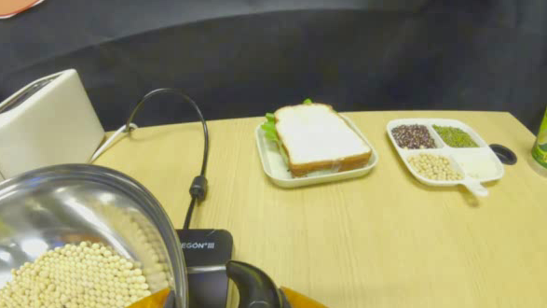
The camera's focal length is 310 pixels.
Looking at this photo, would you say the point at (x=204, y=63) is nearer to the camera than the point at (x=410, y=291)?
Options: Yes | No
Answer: No
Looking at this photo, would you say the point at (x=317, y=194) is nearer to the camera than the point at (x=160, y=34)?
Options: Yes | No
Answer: Yes
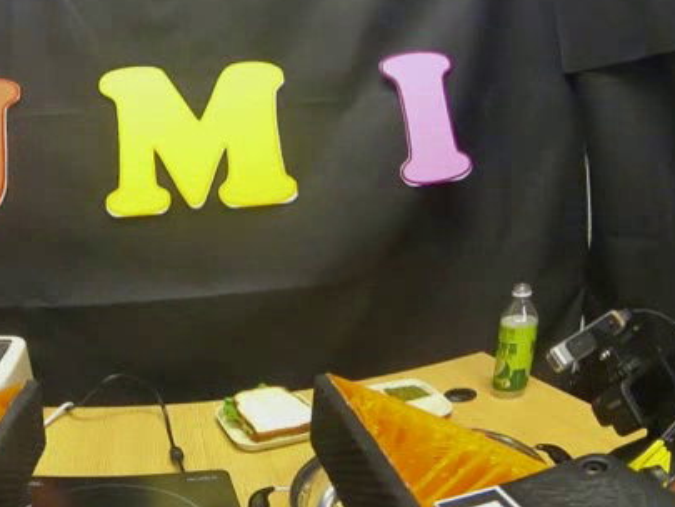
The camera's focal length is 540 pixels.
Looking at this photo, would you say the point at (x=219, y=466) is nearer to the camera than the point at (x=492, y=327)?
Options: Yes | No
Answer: Yes
